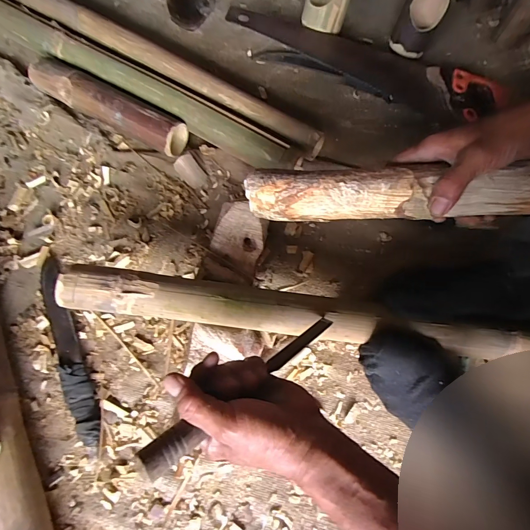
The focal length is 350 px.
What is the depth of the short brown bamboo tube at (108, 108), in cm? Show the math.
Endpoints: (29, 65), (186, 145)
Actual span ≈ 28.4 cm
Apparent span = √((186 - 29)² + (145 - 65)²) = 176 px
Distance = focal length · actual span / apparent span = 350 · 28.4 / 176 = 56.5 cm
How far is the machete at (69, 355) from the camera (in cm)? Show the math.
Endpoints: (45, 257), (96, 457)
Actual span ≈ 28.1 cm
Apparent span = √((96 - 45)² + (457 - 257)²) = 206 px
Distance = focal length · actual span / apparent span = 350 · 28.1 / 206 = 47.7 cm
